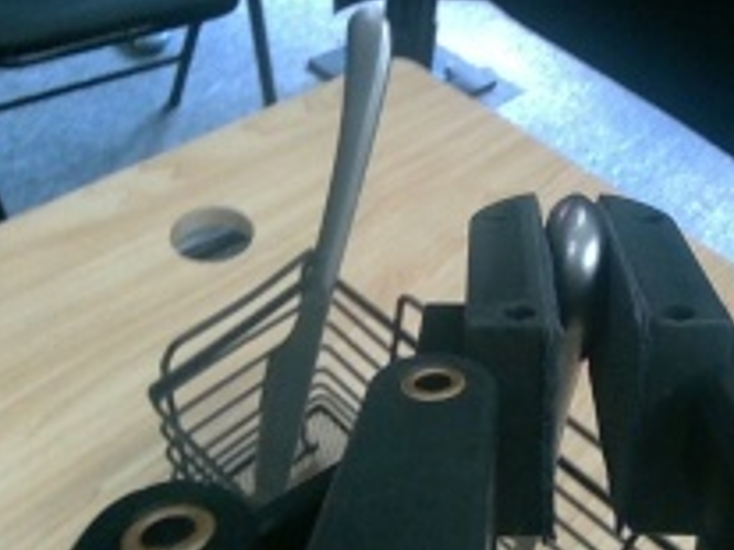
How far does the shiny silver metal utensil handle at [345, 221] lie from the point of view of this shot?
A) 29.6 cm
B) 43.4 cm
A
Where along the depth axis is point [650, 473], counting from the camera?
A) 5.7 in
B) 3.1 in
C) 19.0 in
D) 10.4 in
B
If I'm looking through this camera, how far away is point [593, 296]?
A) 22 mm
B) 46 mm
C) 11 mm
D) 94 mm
D
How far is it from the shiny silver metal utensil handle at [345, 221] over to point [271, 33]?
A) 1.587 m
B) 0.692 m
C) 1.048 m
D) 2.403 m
A
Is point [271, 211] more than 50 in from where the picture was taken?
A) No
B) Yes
A
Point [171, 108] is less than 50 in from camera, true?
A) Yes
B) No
B
